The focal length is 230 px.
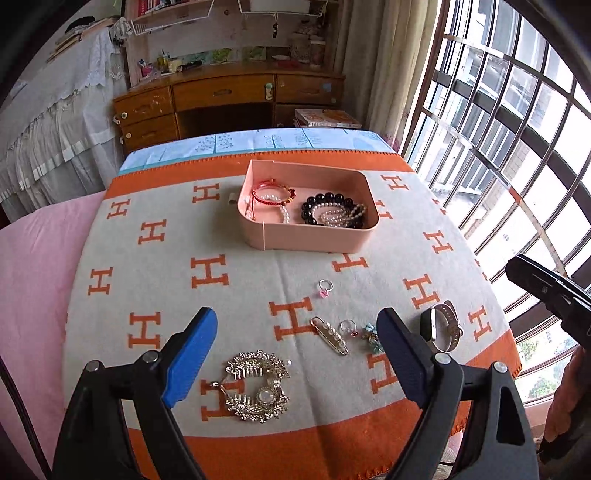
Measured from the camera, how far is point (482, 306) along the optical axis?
0.822 ft

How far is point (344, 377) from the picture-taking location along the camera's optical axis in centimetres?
19.9

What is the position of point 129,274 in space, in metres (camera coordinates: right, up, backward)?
(-0.219, -0.032, -0.243)

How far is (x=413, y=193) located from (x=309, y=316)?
319 millimetres

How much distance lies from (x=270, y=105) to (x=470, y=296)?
1148mm

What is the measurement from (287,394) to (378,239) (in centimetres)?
23.4

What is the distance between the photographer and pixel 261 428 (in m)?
0.163

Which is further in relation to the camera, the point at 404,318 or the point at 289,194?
the point at 289,194

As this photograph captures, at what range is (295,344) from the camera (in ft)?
0.714

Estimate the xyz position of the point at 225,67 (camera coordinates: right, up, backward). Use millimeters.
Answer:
(-368, 978, -880)

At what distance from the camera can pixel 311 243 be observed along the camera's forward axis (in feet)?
0.903

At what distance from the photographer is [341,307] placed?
245 mm

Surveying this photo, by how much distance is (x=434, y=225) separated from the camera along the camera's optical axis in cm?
34.0

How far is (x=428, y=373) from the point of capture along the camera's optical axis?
0.061 meters

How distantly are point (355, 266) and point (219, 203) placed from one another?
0.716 feet

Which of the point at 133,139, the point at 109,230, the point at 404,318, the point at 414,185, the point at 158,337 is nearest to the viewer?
the point at 158,337

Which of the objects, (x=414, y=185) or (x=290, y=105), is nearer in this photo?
(x=414, y=185)
